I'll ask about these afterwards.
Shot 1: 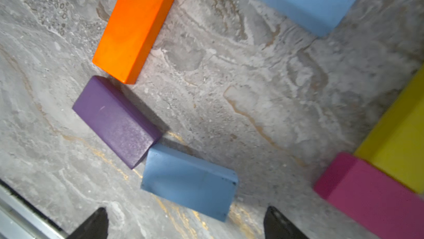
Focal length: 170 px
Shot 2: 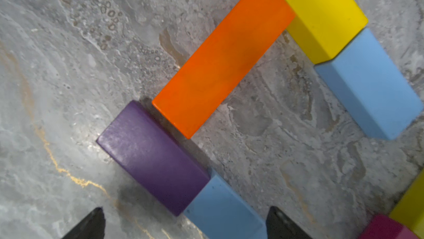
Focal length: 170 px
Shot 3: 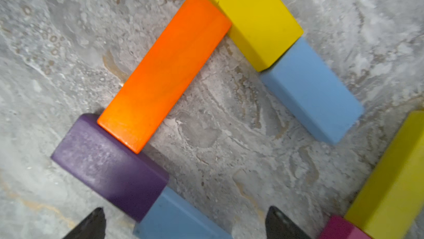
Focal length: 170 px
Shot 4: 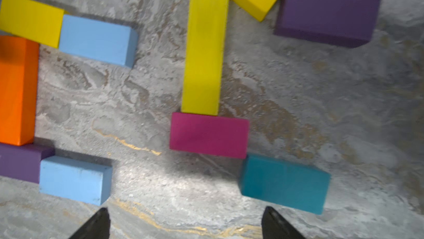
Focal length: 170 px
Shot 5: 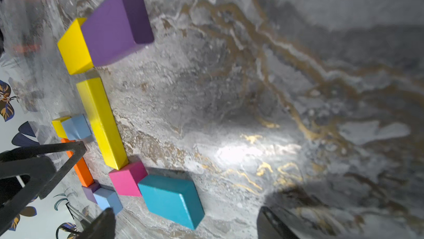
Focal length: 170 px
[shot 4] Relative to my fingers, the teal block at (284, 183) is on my right.
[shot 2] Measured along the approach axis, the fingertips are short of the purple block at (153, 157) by 0.014m.
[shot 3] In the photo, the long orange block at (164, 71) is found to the left of the gripper.
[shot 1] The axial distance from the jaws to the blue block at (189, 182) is 0.022m.
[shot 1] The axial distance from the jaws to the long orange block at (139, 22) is 0.063m.
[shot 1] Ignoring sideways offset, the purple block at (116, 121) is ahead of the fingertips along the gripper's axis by 0.043m.
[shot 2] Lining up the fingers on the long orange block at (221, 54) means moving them 0.018m right and 0.074m up.
